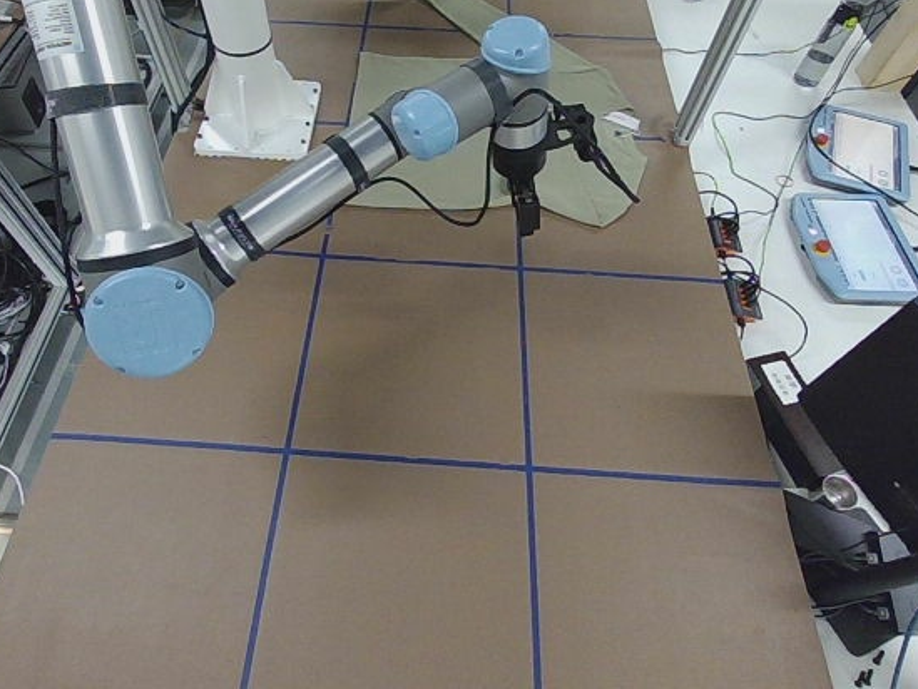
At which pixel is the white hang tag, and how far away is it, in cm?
(616, 117), 149.2 cm
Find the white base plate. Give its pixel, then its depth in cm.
(255, 109), 138.1 cm
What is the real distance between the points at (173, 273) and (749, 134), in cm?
157.0
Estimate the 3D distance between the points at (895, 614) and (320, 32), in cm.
171.3
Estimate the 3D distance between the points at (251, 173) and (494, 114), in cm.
82.0
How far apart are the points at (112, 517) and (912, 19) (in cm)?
211.0
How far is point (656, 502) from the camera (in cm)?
97.6
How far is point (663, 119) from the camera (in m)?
1.481
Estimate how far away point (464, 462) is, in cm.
100.9
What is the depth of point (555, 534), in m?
0.947
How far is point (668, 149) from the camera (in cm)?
142.8
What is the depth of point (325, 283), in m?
1.215
